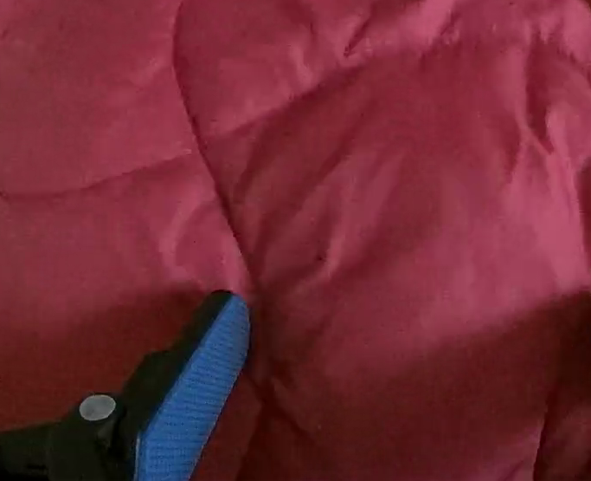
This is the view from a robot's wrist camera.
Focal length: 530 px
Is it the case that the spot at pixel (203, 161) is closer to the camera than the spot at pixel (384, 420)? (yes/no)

no

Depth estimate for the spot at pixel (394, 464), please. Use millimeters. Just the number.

98

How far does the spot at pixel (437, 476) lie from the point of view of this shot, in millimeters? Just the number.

94

